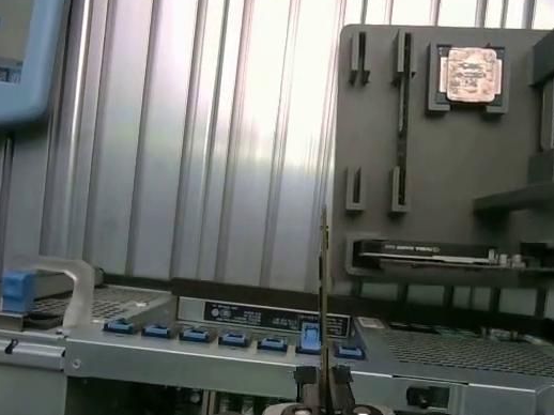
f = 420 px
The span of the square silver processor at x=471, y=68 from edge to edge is 4.8 centimetres.
